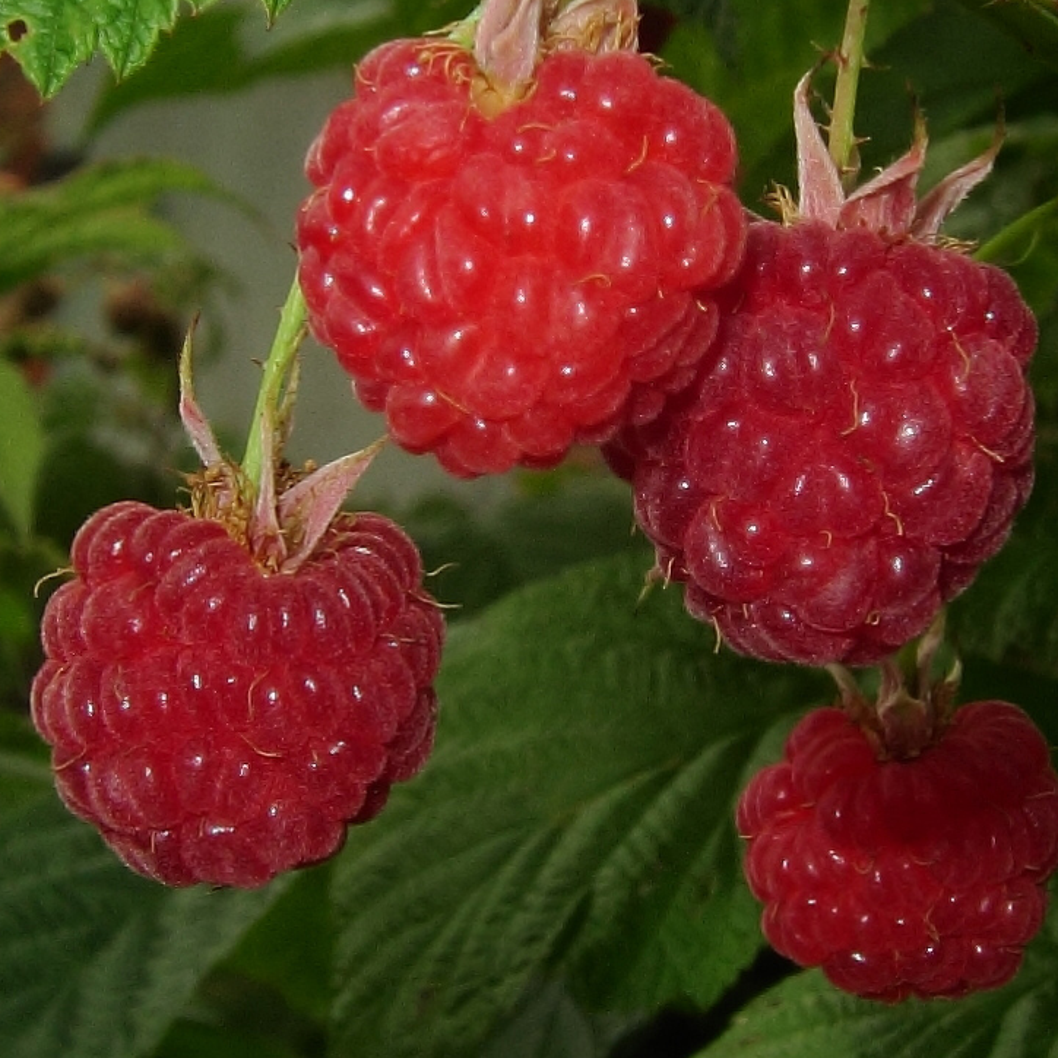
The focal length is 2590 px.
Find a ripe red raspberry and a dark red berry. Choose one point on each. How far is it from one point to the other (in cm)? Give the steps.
Ripe red raspberry: at (518, 224), depth ≈ 11.0 cm
Dark red berry: at (840, 443), depth ≈ 12.1 cm
Gap across the image ≈ 1.7 cm
Depth gap = 12.1 - 11.0 = 1.1 cm
Total distance = √(gap across the image² + depth gap²) = √(1.7² + 1.1²) = 2.0 cm
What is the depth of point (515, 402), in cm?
11.0
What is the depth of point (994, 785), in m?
0.145
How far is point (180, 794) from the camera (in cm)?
12.8
